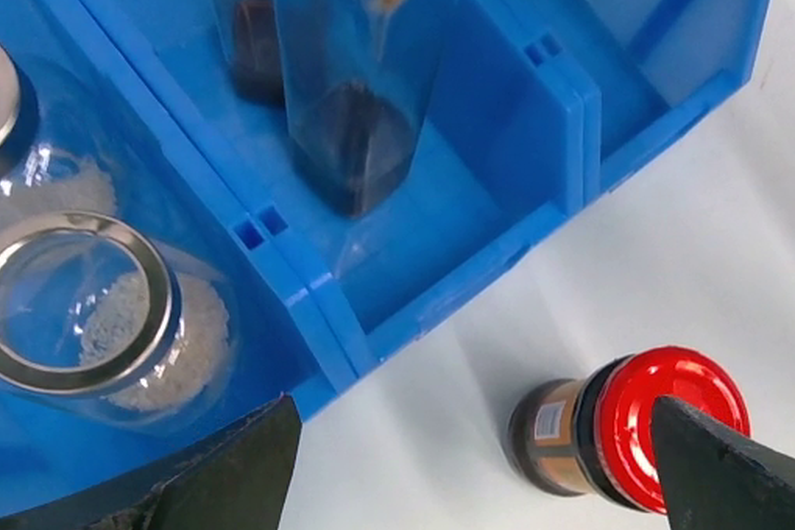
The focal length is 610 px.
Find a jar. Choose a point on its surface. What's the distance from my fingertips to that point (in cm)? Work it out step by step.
Where the fingertips would meet: at (471, 412), depth ~ 14.9 cm
Jar: at (579, 432), depth ~ 25.0 cm
Ahead = object depth - fingertip depth = 25.0 - 14.9 = 10.1 cm
Right of the fingertips ~ 4.3 cm
Down from the fingertips ~ 2.0 cm
Straight-line distance = sqrt(ahead**2 + right**2 + down**2) = sqrt(10.1**2 + 4.3**2 + 2.0**2) = 11.2 cm
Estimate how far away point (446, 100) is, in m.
0.35
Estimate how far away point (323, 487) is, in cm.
32.6
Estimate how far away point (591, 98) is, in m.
0.28
